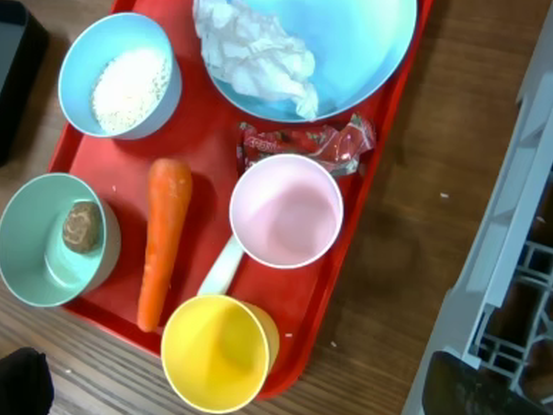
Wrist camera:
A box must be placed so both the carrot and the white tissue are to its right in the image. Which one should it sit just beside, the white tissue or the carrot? the carrot
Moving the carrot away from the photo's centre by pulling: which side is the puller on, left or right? left
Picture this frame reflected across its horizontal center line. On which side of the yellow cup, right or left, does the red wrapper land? right
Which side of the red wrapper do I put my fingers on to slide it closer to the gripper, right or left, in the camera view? right
